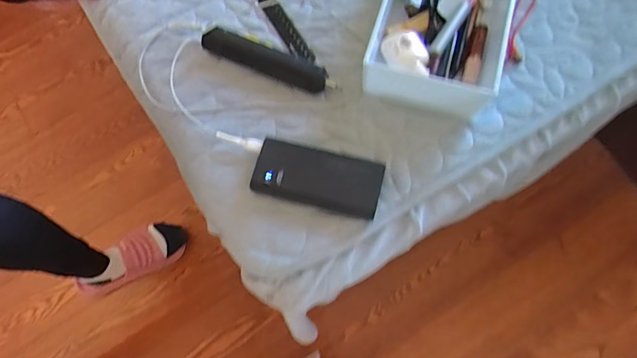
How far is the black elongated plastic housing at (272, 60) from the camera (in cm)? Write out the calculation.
Endpoints: (201, 36), (326, 83)
Physical size ≈ 16.7 cm
Apparent size = sqrt((326 - 201)^2 + (83 - 36)^2) = 134 px
Focal length ≈ 400 px
Depth = focal length * physical size / apparent size = 400 * 16.7 / 134 = 49.9 cm
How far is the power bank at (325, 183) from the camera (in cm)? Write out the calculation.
Endpoints: (256, 162), (379, 194)
Physical size ≈ 14.4 cm
Apparent size = sqrt((379 - 256)^2 + (194 - 162)^2) = 127 px
Depth = focal length * physical size / apparent size = 400 * 14.4 / 127 = 45.4 cm
